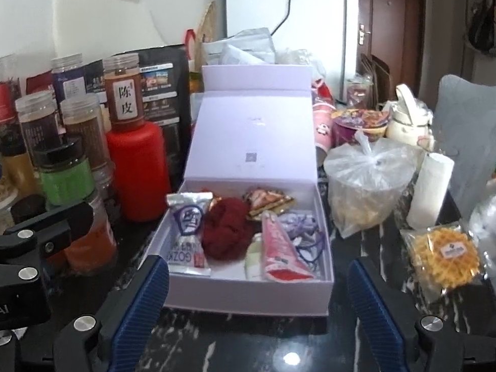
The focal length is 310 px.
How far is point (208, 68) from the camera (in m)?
0.605
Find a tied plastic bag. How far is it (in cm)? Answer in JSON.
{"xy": [370, 176], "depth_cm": 44.3}
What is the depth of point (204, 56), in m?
0.793
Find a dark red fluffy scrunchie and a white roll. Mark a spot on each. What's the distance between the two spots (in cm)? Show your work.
Dark red fluffy scrunchie: at (227, 226), depth ~ 41.5 cm
White roll: at (437, 167), depth ~ 41.2 cm
Gap in the image plane ~ 32.1 cm
Depth gap = 41.5 - 41.2 = 0.3 cm
Distance = sqrt(gap in the image plane**2 + depth gap**2) = sqrt(32.1**2 + 0.3**2) = 32.1 cm
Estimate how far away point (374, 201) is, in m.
0.434
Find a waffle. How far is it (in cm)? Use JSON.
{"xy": [446, 253], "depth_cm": 34.0}
